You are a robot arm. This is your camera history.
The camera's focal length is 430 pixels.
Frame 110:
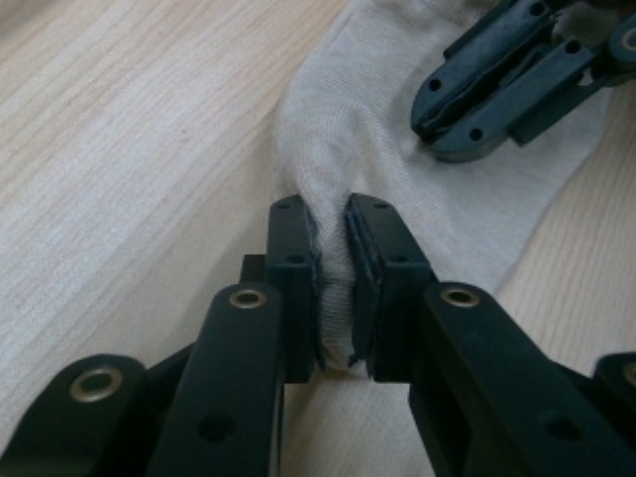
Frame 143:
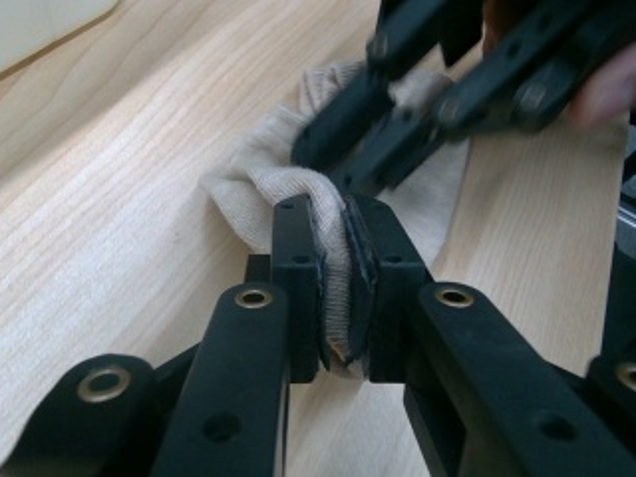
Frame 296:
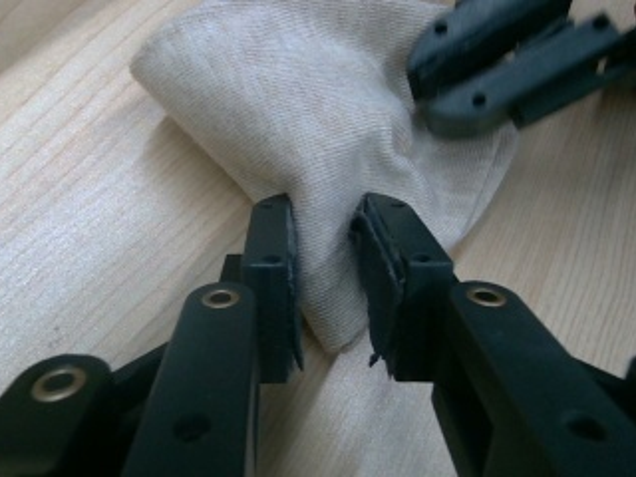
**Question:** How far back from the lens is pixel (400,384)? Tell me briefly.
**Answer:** About 10.8 cm from the camera.

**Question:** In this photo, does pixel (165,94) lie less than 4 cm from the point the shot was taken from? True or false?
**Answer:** False

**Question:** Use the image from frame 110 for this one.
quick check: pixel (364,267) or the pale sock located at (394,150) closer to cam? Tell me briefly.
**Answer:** The nearer one is pixel (364,267).

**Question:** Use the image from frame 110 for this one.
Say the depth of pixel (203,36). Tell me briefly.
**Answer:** That's 13.5 cm.

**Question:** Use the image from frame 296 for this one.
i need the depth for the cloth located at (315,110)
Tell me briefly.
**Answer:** I'd estimate 9.0 cm.

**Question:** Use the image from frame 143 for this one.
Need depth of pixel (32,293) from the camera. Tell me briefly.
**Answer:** I'd estimate 12.9 cm.

